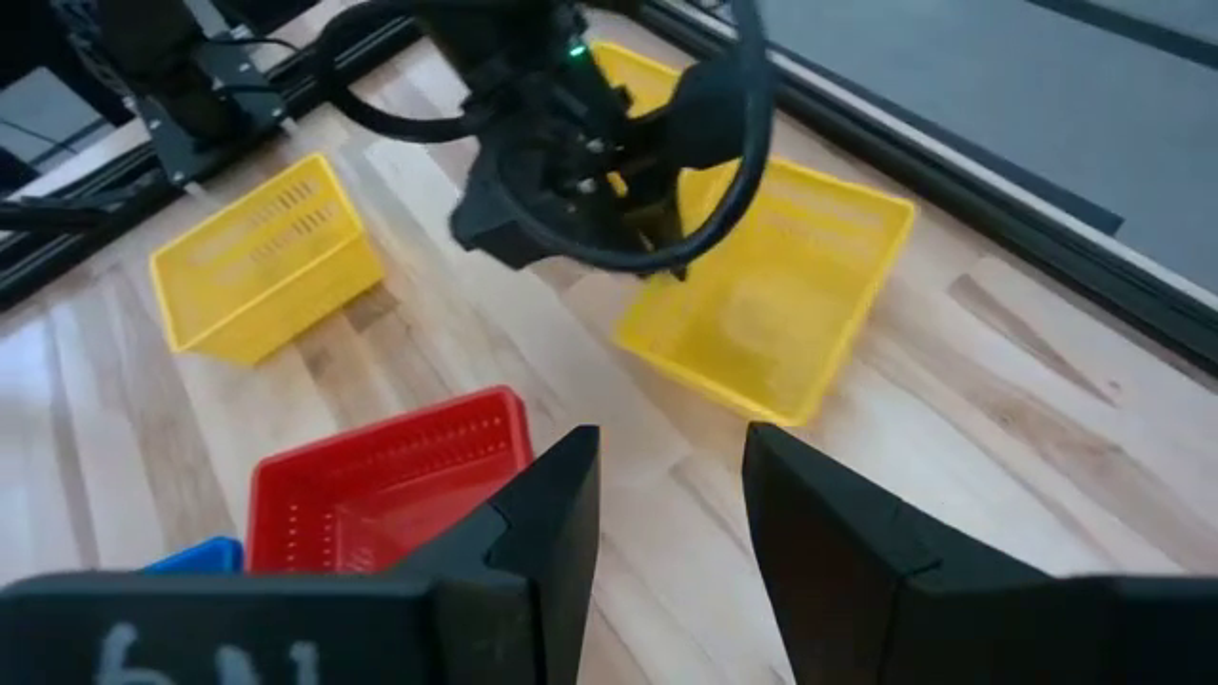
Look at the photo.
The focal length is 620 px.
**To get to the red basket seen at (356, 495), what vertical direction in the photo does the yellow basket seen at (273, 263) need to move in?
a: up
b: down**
b: down

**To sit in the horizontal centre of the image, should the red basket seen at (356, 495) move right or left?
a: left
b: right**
b: right

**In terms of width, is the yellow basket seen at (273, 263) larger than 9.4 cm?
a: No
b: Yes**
b: Yes

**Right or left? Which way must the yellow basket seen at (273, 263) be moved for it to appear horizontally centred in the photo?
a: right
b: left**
a: right

